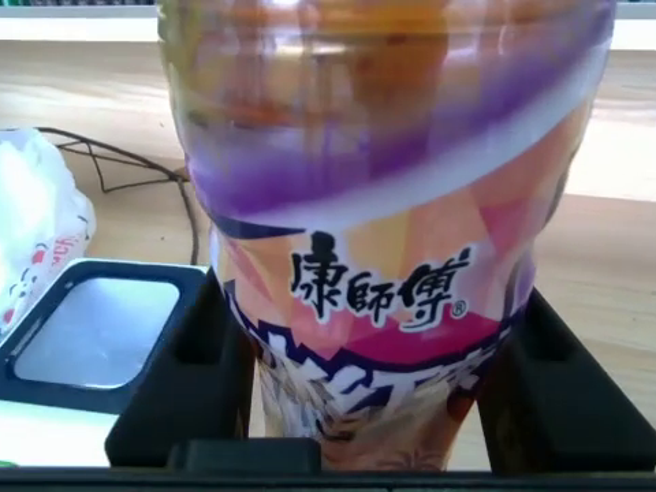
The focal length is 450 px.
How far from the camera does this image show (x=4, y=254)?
30.9 centimetres

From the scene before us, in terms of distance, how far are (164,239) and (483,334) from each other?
1.310 ft

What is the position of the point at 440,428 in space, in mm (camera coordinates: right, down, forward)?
(23, 37, 91)

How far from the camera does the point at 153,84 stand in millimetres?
521

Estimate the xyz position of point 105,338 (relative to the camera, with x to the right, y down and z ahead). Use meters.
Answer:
(-0.113, 0.047, 0.227)

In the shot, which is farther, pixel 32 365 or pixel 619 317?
pixel 619 317

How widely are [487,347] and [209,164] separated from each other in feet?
0.186

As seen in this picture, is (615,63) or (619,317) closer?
(619,317)

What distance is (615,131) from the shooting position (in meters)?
0.414

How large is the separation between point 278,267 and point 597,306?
0.334 meters

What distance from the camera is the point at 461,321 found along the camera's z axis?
0.240ft

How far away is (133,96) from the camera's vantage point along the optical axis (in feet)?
1.764

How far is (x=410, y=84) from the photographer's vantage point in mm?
52

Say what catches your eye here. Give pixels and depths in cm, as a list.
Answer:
- white scanner (81, 340): 22.6 cm
- bottle (383, 178): 5.8 cm

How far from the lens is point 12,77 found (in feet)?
1.841

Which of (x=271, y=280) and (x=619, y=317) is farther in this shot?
(x=619, y=317)

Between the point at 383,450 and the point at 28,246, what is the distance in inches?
12.96

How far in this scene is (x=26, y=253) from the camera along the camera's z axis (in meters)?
0.319
